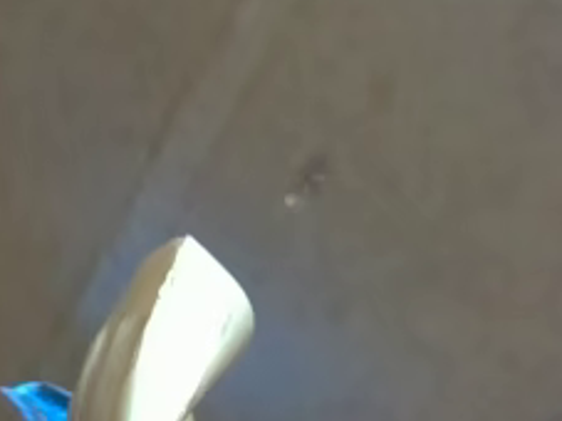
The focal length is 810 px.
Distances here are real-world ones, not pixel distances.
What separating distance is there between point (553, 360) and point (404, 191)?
0.208ft

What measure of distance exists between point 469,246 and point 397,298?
2.7cm

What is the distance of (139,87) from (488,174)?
4.13 inches

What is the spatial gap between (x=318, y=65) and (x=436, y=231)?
5.8 centimetres

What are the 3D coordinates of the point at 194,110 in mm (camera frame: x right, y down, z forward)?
(-27, -31, 248)

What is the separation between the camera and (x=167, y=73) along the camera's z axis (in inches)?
9.68

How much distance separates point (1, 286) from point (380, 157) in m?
0.16

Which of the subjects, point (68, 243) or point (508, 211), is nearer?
point (508, 211)

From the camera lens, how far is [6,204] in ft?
0.94

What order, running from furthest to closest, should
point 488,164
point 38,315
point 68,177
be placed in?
point 38,315, point 68,177, point 488,164

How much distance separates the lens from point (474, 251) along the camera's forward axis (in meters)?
0.24

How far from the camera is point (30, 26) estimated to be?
0.25m

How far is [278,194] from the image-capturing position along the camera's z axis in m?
0.25

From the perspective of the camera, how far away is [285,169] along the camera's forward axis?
0.25 m

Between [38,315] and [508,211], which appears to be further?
[38,315]

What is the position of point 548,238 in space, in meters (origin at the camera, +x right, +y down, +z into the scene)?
(0.069, 0.008, 0.232)

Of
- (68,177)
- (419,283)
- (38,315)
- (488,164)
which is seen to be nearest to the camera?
(488,164)

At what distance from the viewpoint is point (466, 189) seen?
0.765 feet

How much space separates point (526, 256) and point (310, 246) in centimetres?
6.0

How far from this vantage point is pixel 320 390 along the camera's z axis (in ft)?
0.90

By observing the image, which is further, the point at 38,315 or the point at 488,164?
the point at 38,315

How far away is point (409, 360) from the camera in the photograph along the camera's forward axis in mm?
260

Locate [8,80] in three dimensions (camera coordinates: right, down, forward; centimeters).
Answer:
(-9.3, -4.5, 26.4)
